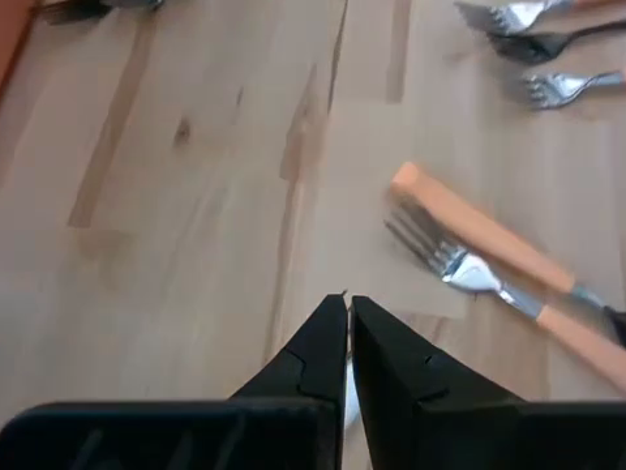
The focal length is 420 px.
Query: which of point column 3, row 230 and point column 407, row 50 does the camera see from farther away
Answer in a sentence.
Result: For point column 3, row 230 versus point column 407, row 50, the deeper object is point column 407, row 50.
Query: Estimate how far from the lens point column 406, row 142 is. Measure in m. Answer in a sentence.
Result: From the lens, point column 406, row 142 is about 0.256 meters away.
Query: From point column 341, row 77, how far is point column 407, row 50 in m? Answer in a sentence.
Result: As the crow flies, point column 341, row 77 to point column 407, row 50 is 0.051 meters.
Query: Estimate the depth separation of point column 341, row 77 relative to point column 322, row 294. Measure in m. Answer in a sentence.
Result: Relative to the camera, point column 341, row 77 is deeper than point column 322, row 294 by 0.048 meters.
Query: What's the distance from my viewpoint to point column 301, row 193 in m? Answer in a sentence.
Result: From the lens, point column 301, row 193 is about 0.241 meters away.
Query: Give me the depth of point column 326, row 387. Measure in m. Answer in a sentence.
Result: The camera is separated from point column 326, row 387 by 0.061 meters.
